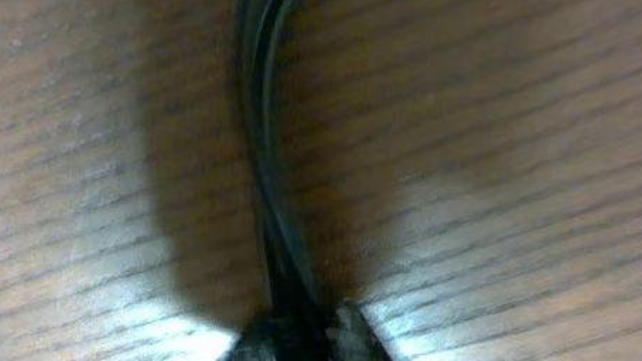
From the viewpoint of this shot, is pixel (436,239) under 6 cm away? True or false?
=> False
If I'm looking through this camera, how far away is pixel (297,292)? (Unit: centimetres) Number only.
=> 9
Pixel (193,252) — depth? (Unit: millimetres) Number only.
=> 86
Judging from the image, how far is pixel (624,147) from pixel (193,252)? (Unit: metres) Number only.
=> 0.08
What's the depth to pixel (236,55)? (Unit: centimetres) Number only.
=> 7
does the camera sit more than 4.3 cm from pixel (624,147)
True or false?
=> True
